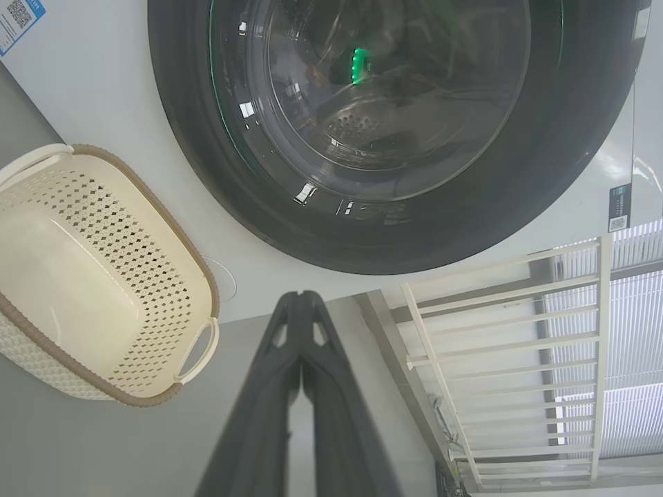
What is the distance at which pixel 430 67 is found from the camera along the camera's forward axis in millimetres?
374

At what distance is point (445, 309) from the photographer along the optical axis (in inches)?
66.89

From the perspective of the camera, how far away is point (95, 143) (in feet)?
1.434

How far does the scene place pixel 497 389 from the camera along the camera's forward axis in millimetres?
1954

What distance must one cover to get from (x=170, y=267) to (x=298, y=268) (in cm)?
19.4

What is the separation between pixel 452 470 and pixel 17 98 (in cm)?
247.3

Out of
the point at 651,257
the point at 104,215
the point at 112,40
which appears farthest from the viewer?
the point at 651,257

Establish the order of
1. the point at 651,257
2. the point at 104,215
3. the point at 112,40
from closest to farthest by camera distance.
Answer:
the point at 112,40 → the point at 104,215 → the point at 651,257

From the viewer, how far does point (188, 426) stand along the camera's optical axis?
1.761 ft

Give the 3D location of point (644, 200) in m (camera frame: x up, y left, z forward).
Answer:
(0.058, -0.373, 0.409)

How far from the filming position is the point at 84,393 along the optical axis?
0.339 metres

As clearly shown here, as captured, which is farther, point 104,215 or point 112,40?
point 104,215

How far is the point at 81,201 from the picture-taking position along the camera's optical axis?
0.417 m

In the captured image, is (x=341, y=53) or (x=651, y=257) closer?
(x=341, y=53)

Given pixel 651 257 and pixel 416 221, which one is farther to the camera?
pixel 651 257

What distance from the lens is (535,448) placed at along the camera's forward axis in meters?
2.214

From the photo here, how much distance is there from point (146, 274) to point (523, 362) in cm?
195.0

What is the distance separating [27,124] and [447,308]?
167.9 cm

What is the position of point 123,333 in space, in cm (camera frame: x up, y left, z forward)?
(-12.8, 31.0, 47.9)

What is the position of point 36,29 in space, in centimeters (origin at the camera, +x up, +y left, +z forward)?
(26.3, 35.1, 35.5)

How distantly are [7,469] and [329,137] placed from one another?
20.22 inches

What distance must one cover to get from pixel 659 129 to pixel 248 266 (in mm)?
543

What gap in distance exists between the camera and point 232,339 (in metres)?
0.700
